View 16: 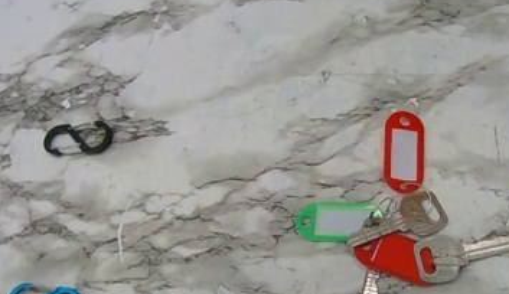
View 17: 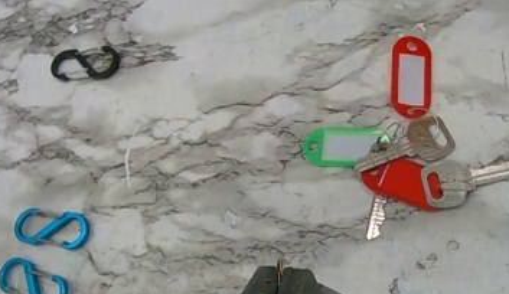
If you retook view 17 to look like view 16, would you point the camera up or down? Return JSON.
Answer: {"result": "up"}
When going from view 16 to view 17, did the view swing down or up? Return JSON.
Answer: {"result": "down"}
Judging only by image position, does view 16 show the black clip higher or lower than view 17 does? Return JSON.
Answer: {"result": "lower"}
